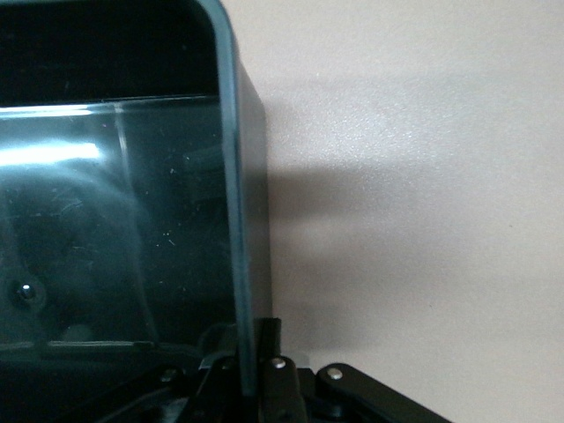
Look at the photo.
The depth of the point at (224,340) is 207 millimetres.
A string stretched from the point at (22,402) to the point at (224,340) would measure 141 millimetres.
The direct distance between the point at (51,107) and the point at (543,126) works out to 268 millimetres.
A string stretched from the point at (102,404) to the point at (36,367) would measure 167 millimetres.
The scene depth at the point at (22,402) is 220 millimetres.
From the lens, the point at (51,107) is about 189 millimetres away.
